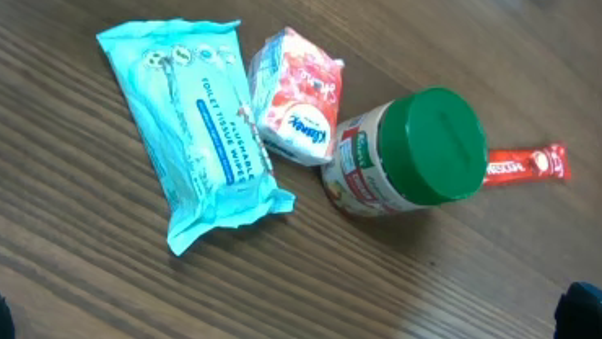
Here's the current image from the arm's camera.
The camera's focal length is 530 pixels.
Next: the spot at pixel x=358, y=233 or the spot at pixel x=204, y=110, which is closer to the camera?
the spot at pixel x=204, y=110
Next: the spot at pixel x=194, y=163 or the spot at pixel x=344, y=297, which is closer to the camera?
the spot at pixel x=194, y=163
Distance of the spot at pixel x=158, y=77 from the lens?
0.272 metres
